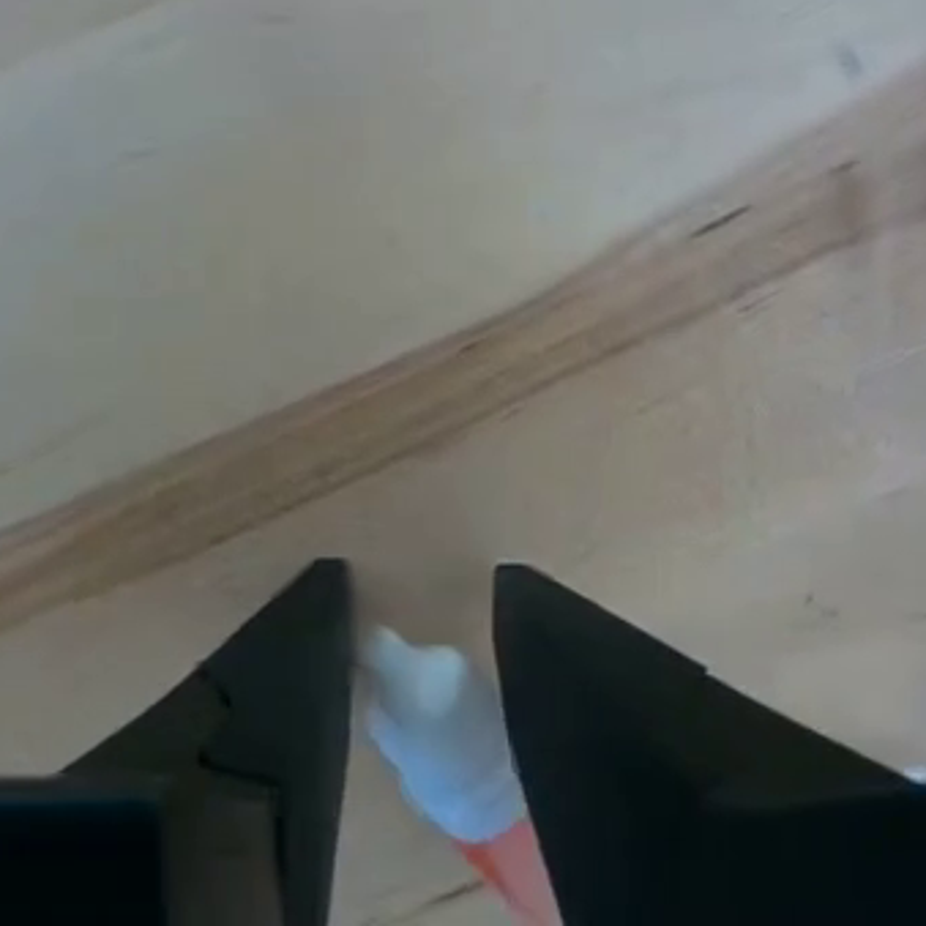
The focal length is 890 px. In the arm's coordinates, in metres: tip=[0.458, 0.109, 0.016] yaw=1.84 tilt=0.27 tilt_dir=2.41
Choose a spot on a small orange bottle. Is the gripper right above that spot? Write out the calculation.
Small orange bottle: at (438, 760)
Going straight down, the gripper lands at: (425, 596)
Error right in the image: about -0.002 m
Error up in the image: about -0.017 m
Image right, in the arm's axes = (cos(yaw), sin(yaw)) = (cos(1.84), sin(1.84)) = (-0.266, 0.964)
Image up, in the arm's axes = (-sin(yaw), cos(yaw)) = (-0.964, -0.266)
Move = error right * image right + error up * image up = -0.002 * (-0.266, 0.964) + (-0.017) * (-0.964, -0.266) = (0.017, 0.003) m
Goal = tip + move = (0.458, 0.109) + (0.017, 0.003) = (0.475, 0.112) m
Length of the move = sqrt(0.017^2 + 0.003^2) = 0.017 m
Lined up (within 0.02 m)? 0.017 < 0.02, so yes
